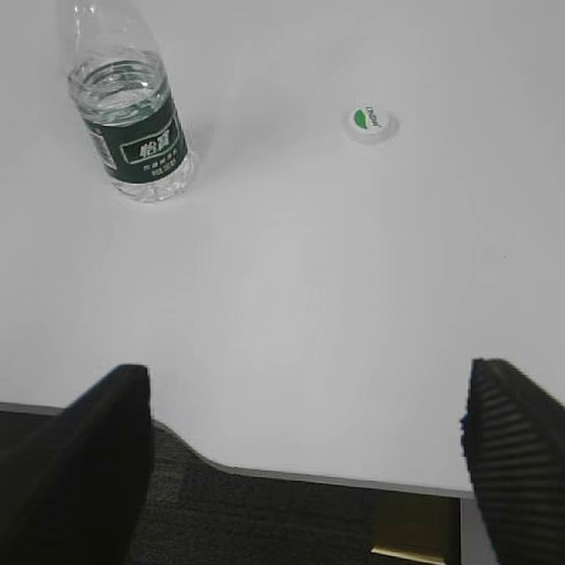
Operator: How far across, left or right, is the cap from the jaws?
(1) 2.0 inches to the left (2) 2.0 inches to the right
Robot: 2
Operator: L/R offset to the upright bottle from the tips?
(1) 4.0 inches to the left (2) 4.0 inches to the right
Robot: 1
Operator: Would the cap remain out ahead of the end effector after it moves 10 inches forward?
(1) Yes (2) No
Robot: 1
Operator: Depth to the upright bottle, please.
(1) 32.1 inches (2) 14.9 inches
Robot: 2
